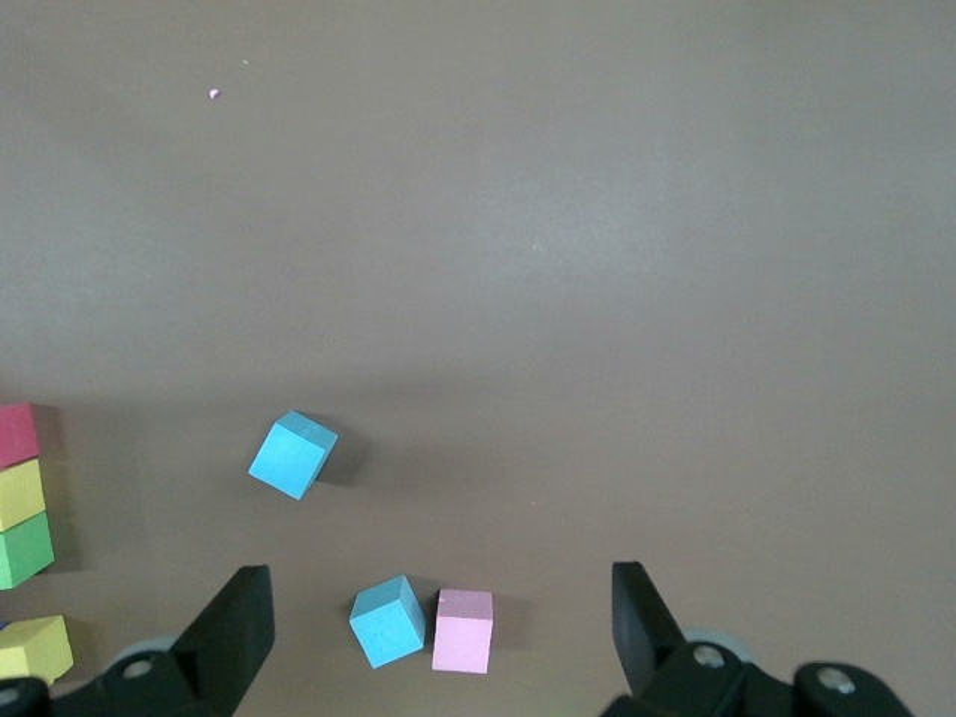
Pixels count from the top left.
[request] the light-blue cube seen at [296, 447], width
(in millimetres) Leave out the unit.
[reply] 61
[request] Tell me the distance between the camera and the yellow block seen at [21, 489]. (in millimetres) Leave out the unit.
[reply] 607
